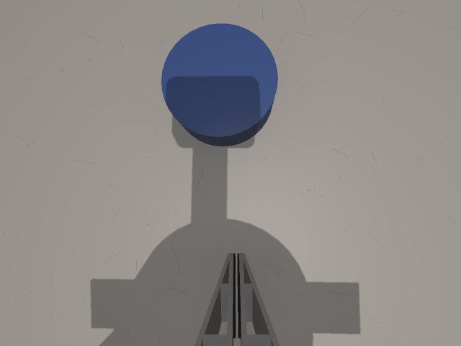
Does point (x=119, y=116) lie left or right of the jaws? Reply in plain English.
That's left.

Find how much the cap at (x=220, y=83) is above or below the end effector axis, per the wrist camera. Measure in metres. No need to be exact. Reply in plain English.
Around 0.09 m up, I think.

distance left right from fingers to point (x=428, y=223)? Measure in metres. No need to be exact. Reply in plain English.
0.10 m to the right, roughly.

